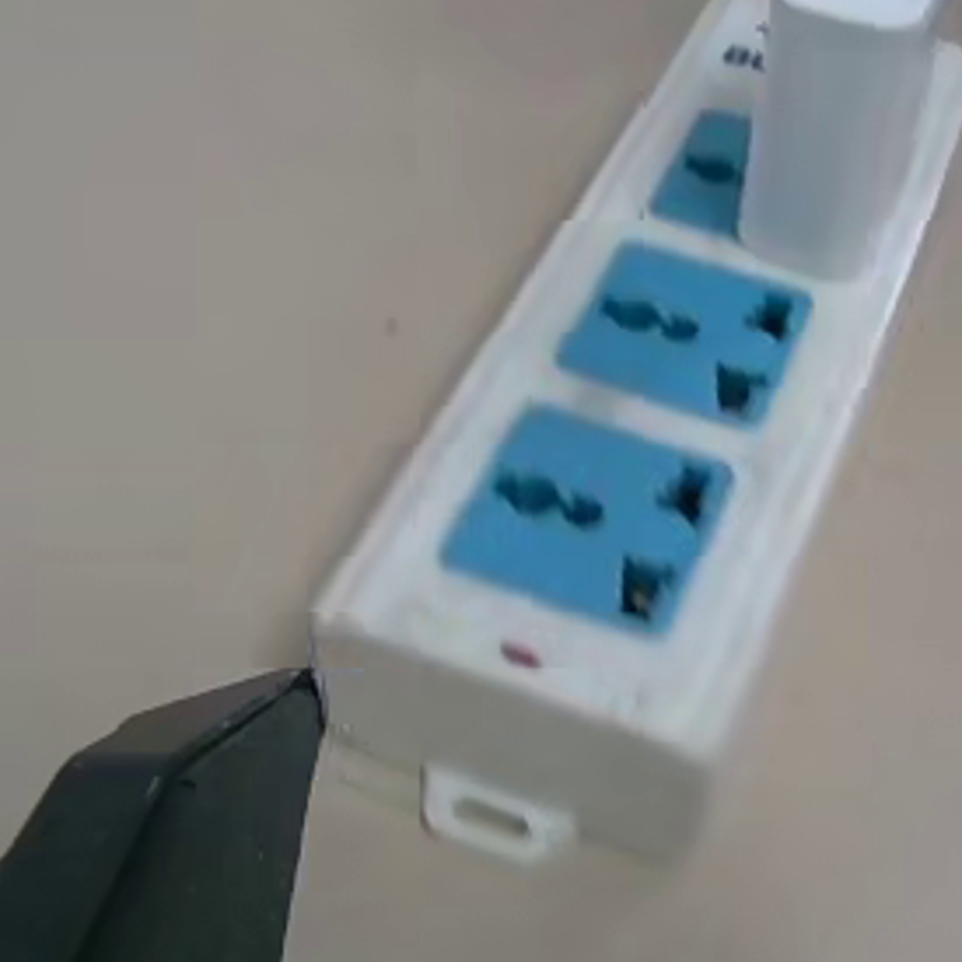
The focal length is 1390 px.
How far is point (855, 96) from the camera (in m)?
0.200
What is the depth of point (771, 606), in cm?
18.8
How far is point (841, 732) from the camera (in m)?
0.216
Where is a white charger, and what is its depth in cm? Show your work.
Position in the image: (848, 85)
Edge pixels: (767, 65), (920, 100)
Apparent size = sqrt((920 - 767)^2 + (100 - 65)^2) = 157 px
Actual size ≈ 2.4 cm
Depth = focal length * actual size / apparent size = 1390 * 2.4 / 157 = 21.2 cm
